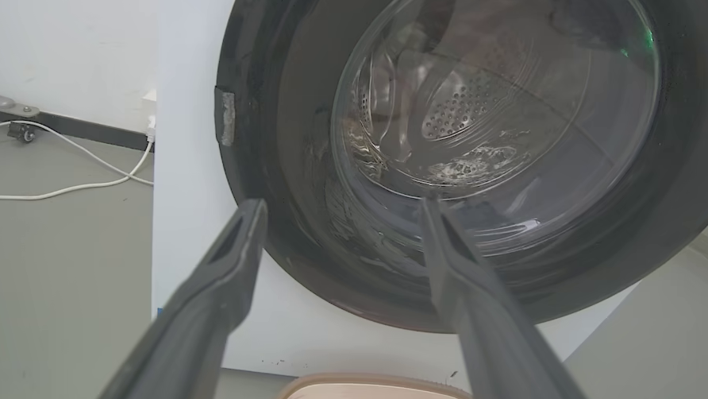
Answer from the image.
Need depth of the spot at <647, 33> from the camera. Measure in cm.
Answer: 31.5
what's the real distance the spot at <445, 347> to the spot at <57, 89>
Measure in cm.
Answer: 108.9
Please report the distance between the lens and the spot at <57, 89>. Measure in cm.
Answer: 96.0
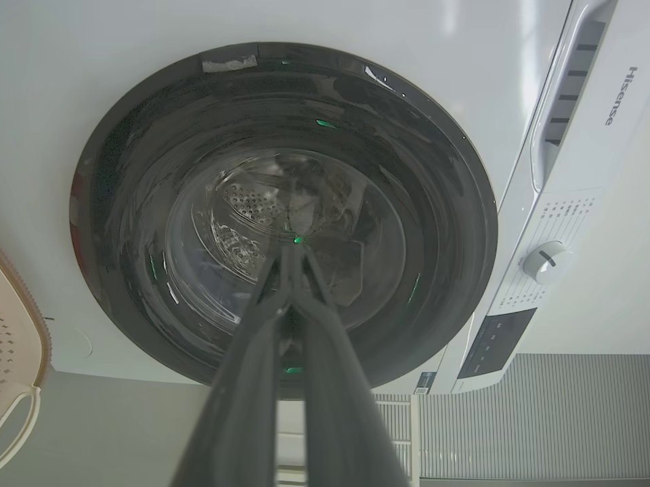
Need depth of the spot at <372, 83> from the camera. Measure in cm.
Answer: 29.1
what's the real distance the spot at <349, 49> to the spot at <103, 47>
Measure in cm.
Answer: 23.4
Please report the distance between the lens and the spot at <208, 269>. Measure in cm.
Answer: 48.1
